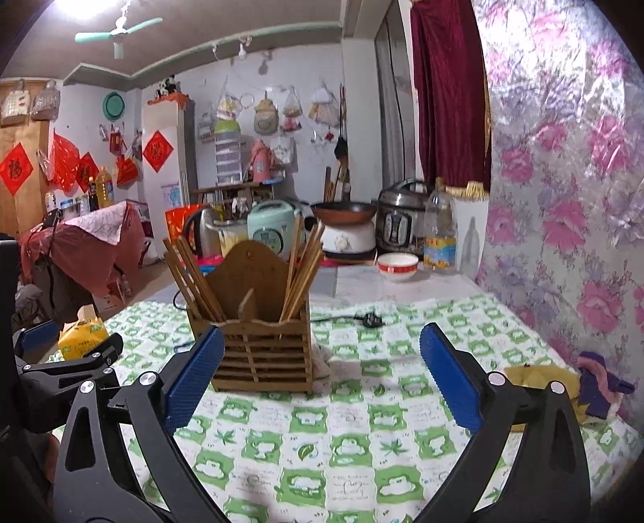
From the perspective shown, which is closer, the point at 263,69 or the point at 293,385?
the point at 293,385

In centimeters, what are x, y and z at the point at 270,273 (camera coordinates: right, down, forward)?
(-6.6, 2.0, 30.8)

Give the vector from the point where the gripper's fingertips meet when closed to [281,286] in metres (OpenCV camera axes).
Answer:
(-0.053, 0.000, 0.183)

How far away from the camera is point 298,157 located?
2285 millimetres

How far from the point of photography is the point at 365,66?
176.4 centimetres

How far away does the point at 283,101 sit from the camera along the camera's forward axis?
207.6cm

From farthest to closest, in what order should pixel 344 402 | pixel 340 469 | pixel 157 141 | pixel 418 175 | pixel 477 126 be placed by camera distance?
pixel 157 141 > pixel 418 175 > pixel 477 126 > pixel 344 402 > pixel 340 469

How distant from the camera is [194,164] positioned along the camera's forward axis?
2.260 metres

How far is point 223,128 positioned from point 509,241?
7.183 ft

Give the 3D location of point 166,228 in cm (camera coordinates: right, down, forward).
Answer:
(-164.7, -31.0, 222.9)

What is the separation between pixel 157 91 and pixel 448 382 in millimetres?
2997

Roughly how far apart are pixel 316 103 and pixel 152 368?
2.431m

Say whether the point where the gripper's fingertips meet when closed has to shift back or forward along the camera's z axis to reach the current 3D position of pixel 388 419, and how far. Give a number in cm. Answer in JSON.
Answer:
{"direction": "forward", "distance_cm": 10.5}

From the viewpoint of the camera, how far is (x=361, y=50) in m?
1.696

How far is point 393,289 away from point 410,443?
461 millimetres

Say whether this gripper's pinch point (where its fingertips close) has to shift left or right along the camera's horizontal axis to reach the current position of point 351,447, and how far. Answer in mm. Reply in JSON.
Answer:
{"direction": "right", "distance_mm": 29}

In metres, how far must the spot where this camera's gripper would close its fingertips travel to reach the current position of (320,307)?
0.430

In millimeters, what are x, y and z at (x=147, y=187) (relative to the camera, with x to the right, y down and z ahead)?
(-1858, -746, 2065)

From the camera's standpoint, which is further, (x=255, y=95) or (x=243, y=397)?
(x=255, y=95)

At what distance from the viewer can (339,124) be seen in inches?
83.73

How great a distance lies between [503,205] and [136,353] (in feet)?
2.879

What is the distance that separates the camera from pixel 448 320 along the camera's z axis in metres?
0.432

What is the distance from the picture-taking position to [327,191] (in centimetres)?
236.3

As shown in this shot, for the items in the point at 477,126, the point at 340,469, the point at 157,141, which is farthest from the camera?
the point at 157,141

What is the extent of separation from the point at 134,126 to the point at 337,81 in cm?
243.3

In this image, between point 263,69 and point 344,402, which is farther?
point 263,69

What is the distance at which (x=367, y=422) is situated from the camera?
0.234 m
